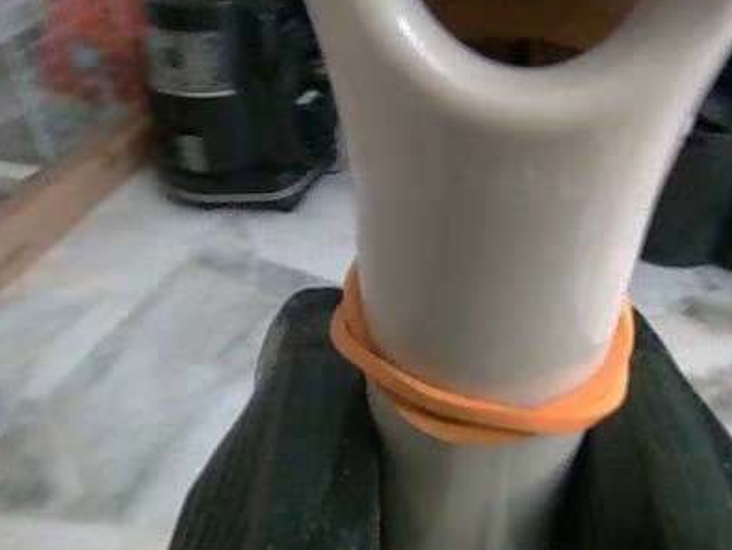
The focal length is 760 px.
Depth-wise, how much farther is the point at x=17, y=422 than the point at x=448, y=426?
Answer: ~102.5cm
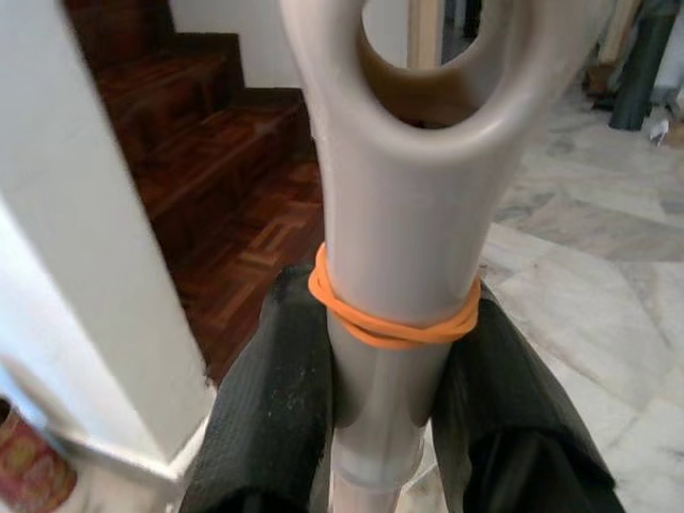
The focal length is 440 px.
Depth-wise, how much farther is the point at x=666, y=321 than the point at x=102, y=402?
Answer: ~42.4cm
